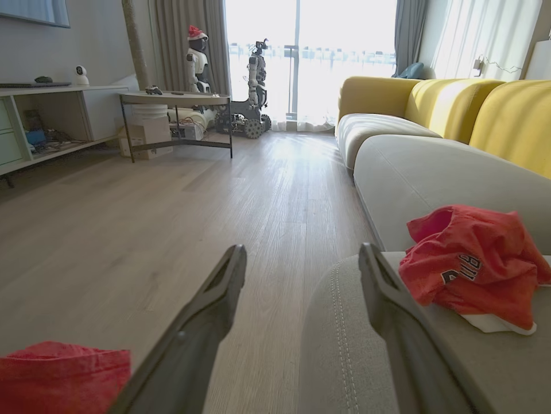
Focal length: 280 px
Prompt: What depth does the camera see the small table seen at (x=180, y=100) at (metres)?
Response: 2.03 m

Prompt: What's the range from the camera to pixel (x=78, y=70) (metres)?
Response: 2.27 m

